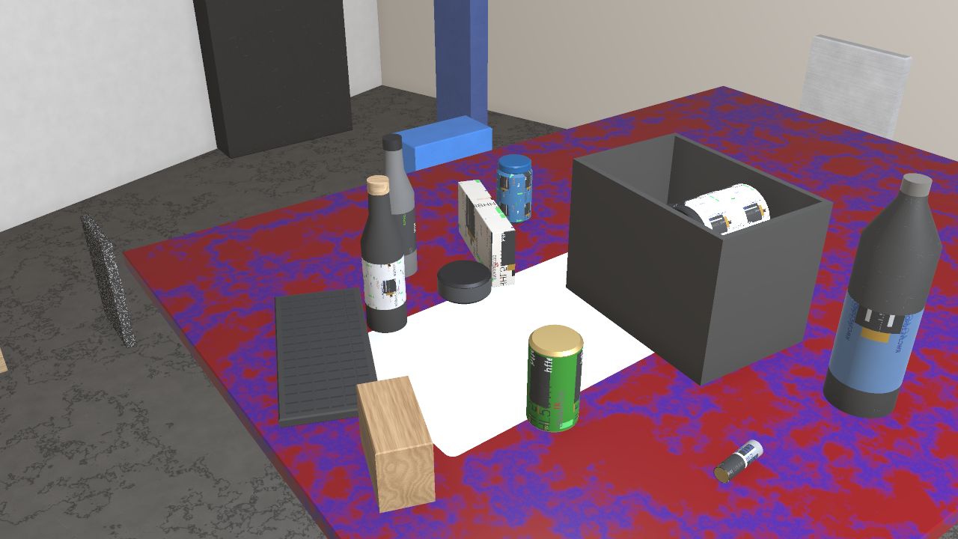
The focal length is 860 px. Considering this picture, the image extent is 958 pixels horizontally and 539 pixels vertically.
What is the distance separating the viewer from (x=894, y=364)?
3.455 feet

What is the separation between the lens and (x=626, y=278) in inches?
48.46

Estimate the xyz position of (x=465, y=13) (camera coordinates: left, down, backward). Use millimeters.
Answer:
(44, -809, -2728)

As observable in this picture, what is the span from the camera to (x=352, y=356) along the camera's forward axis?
1189 millimetres

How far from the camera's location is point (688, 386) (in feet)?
3.78

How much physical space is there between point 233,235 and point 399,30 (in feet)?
10.91

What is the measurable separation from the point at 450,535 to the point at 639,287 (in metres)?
0.46

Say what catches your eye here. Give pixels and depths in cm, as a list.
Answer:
- bottle [884,304]: 101.5 cm
- keyboard [321,355]: 118.7 cm

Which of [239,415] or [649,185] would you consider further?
[649,185]

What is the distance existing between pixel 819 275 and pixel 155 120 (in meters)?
3.10

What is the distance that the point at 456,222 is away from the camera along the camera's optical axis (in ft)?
5.17

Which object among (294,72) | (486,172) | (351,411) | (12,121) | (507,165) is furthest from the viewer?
(294,72)

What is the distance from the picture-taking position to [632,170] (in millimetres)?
1327

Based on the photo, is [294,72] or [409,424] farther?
[294,72]

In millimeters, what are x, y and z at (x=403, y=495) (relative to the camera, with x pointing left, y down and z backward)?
(84, 248, -951)

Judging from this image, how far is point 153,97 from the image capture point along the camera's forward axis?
3.69 metres

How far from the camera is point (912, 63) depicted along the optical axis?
10.585 ft

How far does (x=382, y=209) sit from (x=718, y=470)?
21.51 inches
